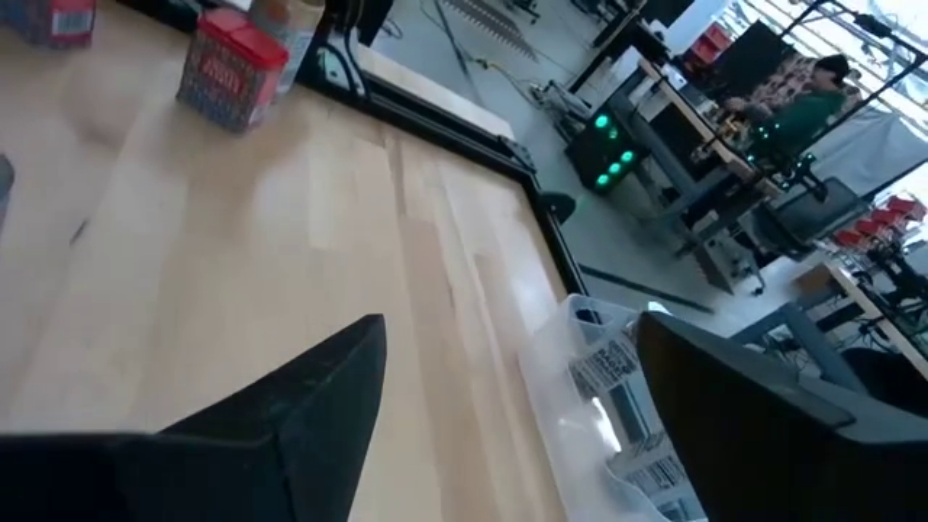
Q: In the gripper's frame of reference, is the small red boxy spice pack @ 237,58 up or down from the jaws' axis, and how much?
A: Up 7.4 centimetres
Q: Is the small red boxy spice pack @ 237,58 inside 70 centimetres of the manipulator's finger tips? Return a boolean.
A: True
